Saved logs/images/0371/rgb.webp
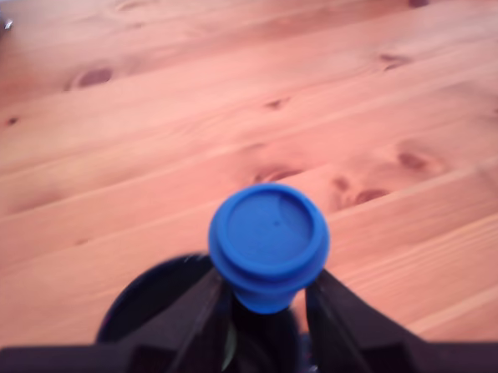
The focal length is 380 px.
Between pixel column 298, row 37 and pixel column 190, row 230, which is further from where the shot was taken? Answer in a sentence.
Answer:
The more distant is pixel column 298, row 37.
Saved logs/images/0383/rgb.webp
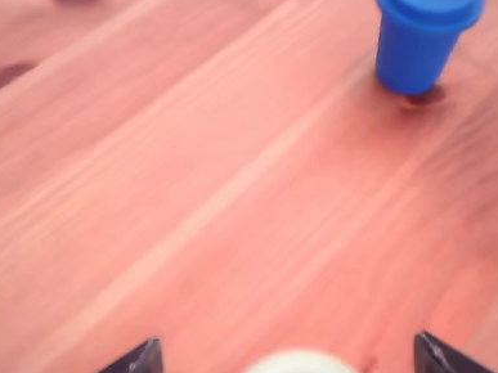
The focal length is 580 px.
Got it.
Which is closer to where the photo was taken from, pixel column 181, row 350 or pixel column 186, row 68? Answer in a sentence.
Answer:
It's pixel column 181, row 350.
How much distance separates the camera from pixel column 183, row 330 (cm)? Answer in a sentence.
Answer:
The camera is 17.4cm from pixel column 183, row 330.
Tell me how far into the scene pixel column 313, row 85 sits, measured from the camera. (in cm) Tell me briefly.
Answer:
Looks like 23.0cm.
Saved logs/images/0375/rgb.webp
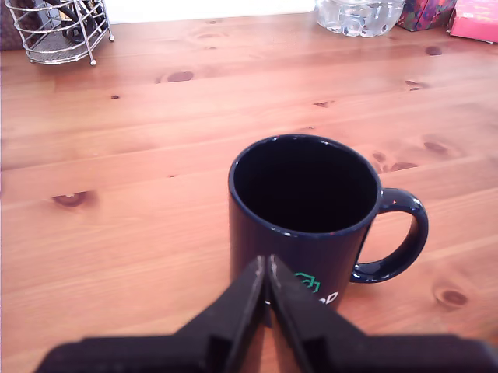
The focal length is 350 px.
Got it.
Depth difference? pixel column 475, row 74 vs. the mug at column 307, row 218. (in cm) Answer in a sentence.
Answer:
It's 26.0cm deeper.
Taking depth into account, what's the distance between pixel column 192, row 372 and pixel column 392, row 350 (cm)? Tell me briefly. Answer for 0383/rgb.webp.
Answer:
Looks like 5.9cm.
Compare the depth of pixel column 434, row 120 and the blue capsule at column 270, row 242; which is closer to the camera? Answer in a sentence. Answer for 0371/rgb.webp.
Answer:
It looks like the blue capsule at column 270, row 242 is nearer.
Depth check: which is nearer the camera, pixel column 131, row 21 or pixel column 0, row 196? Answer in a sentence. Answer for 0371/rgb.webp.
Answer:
That's pixel column 0, row 196.
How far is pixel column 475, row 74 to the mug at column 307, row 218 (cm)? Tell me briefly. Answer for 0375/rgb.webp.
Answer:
43.1cm
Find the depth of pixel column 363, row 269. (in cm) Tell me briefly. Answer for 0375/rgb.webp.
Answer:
Maybe 23.8cm.
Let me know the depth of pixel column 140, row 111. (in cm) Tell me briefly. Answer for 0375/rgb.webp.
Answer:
Looks like 41.1cm.
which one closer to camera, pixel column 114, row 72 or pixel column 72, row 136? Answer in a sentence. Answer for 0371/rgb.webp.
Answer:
Pixel column 72, row 136 is closer.
